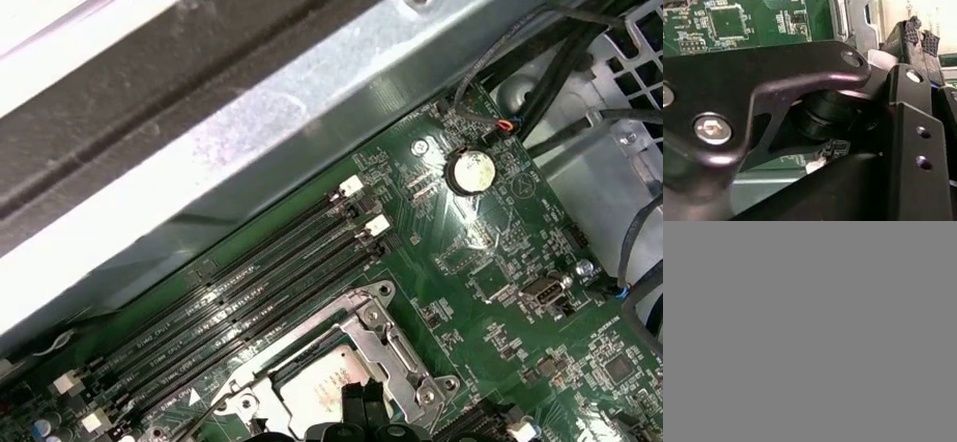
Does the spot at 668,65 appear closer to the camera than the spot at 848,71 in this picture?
yes
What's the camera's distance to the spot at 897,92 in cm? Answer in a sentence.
The image puts the spot at 897,92 at a depth of 10.8 centimetres.
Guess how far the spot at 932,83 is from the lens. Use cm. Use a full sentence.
The distance between the camera and the spot at 932,83 comes out to 12.9 centimetres.
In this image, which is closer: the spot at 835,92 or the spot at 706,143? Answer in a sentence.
Checking the spot at 835,92 against the spot at 706,143, the one with less depth is the spot at 706,143.
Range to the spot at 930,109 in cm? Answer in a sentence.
From the viewpoint of this photo, the spot at 930,109 is 10.9 centimetres away.
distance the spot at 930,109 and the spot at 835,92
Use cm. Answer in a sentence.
The real-world distance between the spot at 930,109 and the spot at 835,92 is approximately 2.6 centimetres.
